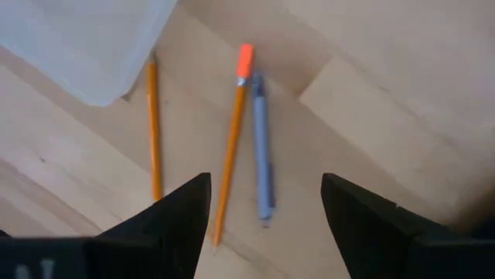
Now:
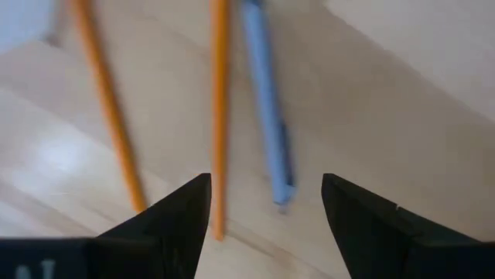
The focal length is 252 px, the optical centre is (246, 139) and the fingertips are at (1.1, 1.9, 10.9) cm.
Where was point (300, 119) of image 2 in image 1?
[282, 163]
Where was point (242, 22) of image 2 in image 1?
[251, 103]
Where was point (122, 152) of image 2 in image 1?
[155, 175]
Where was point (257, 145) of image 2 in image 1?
[252, 178]
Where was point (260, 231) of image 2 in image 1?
[247, 241]
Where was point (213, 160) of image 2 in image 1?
[221, 186]
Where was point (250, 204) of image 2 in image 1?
[242, 219]
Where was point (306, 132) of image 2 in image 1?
[285, 172]
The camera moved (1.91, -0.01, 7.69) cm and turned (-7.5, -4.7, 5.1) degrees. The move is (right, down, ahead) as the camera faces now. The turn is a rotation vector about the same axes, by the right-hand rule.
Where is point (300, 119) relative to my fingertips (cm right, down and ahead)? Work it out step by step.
Match in image 1: (282, 163)
Lens distortion: small
Without the rotation = (282, 163) rotated by (7.5, 4.7, -5.1) degrees = (304, 126)
Disparity in y = 126 − 119 = 7 px, too small to triangulate
Depth by eye ≈ 14.0 cm
Right of the camera = (x − centre x) × depth ÷ focal length = (300 − 246) × 14.0 ÷ 252 = 3.0 cm
Down from the camera = (y − centre y) × depth ÷ focal length = (119 − 139) × 14.0 ÷ 252 = -1.1 cm
Offset = (right, down, depth) − fingertips = (3.0, -1.1, 14.0) − (1.1, 1.9, 10.9) = (1.9, -3.0, 3.1) cm
Between the fingers? no
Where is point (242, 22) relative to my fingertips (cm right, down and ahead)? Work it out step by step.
Match in image 1: (251, 103)
Lens distortion: small
Without the rotation = (251, 103) rotated by (7.5, 4.7, -5.1) degrees = (267, 67)
Disparity in y = 67 − 22 = 45 px
Pixels from centre = 67 − 139 = -72 px
Depth = (focal length × move down − pixels from centre × move ahead) ÷ disparity = (252 × (-0.01) − (-72) × 7.69) ÷ 45 = (-2.52 − (-553.68)) ÷ 45 = 551.16 ÷ 45 = 12.2 cm
Right of the camera = (x − centre x) × depth ÷ focal length = (242 − 246) × 12.2 ÷ 252 = -0.2 cm
Down from the camera = (y − centre y) × depth ÷ focal length = (22 − 139) × 12.2 ÷ 252 = -5.7 cm
Offset = (right, down, depth) − fingertips = (-0.2, -5.7, 12.2) − (1.1, 1.9, 10.9) = (-1.3, -7.6, 1.3) cm
Between the fingers? no
